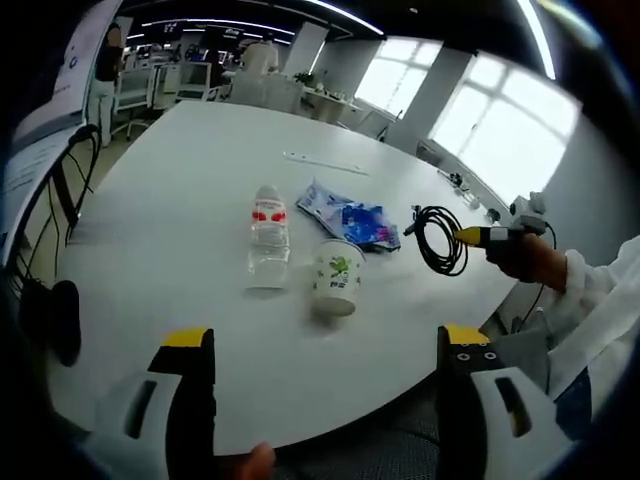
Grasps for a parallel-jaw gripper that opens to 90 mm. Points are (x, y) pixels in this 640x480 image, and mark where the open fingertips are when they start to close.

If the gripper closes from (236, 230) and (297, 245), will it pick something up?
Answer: Yes

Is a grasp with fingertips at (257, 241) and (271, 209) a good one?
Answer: No

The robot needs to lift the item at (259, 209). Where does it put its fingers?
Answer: [[241, 222], [290, 231]]

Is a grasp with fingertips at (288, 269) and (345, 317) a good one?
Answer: No

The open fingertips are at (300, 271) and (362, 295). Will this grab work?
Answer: Yes

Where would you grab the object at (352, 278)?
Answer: [[302, 254], [359, 296]]

